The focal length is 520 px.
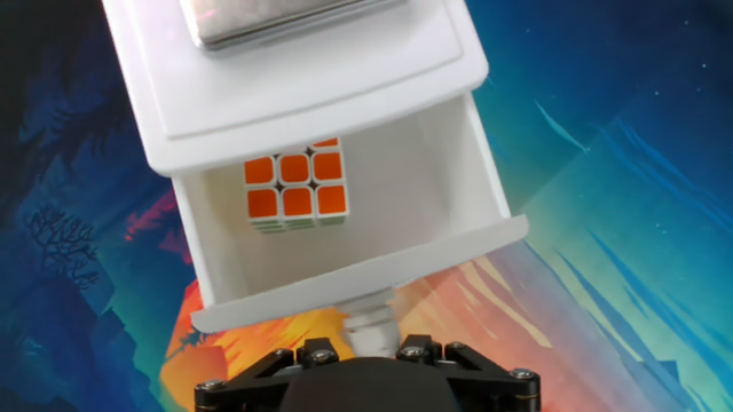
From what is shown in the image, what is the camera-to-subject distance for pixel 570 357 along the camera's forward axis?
0.435 meters

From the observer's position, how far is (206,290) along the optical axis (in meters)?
0.241

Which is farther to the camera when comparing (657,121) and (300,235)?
(657,121)

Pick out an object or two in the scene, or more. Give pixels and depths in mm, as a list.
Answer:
- drawer (343, 247): 334 mm
- handle (367, 323): 261 mm

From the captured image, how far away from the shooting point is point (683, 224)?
18.00 inches

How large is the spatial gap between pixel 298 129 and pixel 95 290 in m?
0.271

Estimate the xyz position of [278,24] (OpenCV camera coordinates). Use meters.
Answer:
(-0.042, -0.086, 0.237)

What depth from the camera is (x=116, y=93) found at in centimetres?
43.8

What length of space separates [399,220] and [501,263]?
14.2cm

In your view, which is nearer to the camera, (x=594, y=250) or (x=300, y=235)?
(x=300, y=235)

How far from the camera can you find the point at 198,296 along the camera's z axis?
419 mm

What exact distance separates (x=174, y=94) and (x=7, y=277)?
0.281 m

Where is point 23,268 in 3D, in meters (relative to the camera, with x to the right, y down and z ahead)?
(-0.276, 0.044, 0.412)

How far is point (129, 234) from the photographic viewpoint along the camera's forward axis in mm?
422

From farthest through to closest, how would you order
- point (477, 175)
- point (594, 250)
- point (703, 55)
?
point (703, 55)
point (594, 250)
point (477, 175)

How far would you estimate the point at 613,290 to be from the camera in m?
0.445

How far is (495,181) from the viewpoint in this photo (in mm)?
261

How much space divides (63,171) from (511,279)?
1.254ft
